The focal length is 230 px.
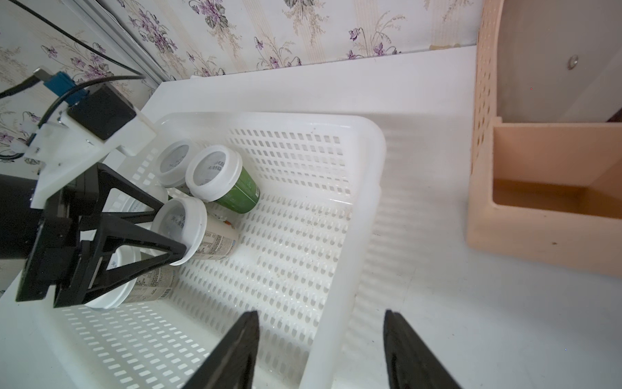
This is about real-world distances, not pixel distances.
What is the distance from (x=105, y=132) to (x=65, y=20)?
0.646 metres

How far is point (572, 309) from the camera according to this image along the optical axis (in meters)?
0.176

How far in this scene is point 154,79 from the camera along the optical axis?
71.7cm

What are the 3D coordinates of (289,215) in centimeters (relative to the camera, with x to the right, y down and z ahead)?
(-2.8, 2.6, 31.1)

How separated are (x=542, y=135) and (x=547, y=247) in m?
0.078

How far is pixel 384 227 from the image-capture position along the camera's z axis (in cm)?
25.8

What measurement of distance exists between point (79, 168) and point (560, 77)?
1.185 ft

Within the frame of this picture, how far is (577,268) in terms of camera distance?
18.4 centimetres

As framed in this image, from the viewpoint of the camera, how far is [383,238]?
0.828 ft

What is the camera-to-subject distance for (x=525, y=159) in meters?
0.183

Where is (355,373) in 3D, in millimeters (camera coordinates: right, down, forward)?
(40, 149, 207)

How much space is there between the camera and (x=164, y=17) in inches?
21.98

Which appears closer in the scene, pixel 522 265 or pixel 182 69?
pixel 522 265

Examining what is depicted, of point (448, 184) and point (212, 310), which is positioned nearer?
point (448, 184)

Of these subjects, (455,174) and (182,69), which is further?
(182,69)

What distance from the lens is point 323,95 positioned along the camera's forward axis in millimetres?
404

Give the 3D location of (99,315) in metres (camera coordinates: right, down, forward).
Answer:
(-0.232, 0.123, 0.258)

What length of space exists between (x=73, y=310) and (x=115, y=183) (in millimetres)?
135

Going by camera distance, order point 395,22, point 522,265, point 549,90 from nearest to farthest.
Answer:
point 549,90 < point 522,265 < point 395,22

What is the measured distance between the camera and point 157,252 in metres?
0.248

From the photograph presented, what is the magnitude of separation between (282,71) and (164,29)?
359mm

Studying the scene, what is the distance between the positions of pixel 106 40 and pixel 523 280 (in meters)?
0.945

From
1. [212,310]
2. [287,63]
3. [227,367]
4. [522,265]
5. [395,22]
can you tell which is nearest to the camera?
[227,367]
